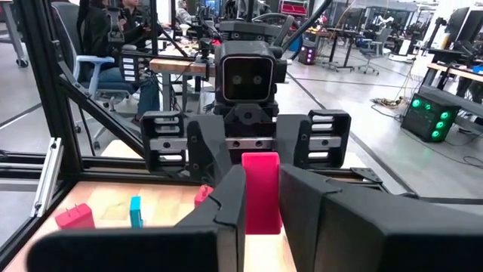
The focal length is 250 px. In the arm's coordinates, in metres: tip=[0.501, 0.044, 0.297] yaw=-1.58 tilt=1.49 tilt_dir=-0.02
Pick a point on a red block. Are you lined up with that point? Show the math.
Red block: pixel (260, 163)
Going straight down, the gripper lands at: (264, 176)
Offset right in the picture ≈ -0.003 m
Offset up in the picture ≈ -0.003 m
Picture right, in the arm's axes = (cos(yaw), sin(yaw)) = (cos(-1.58), sin(-1.58)) = (-0.009, -1.000)
Picture up, in the arm's axes = (-sin(yaw), cos(yaw)) = (1.000, -0.009)
Move = offset right * picture right + offset up * picture up = -0.003 * (-0.009, -1.000) + (-0.003) * (1.000, -0.009) = (-0.003, 0.003) m
Goal = tip + move = (0.501, 0.044) + (-0.003, 0.003) = (0.498, 0.047) m
Length of the move = sqrt((-0.003)^2 + 0.003^2) = 0.004 m
Lined up (within 0.02 m)? 0.004 < 0.02, so yes
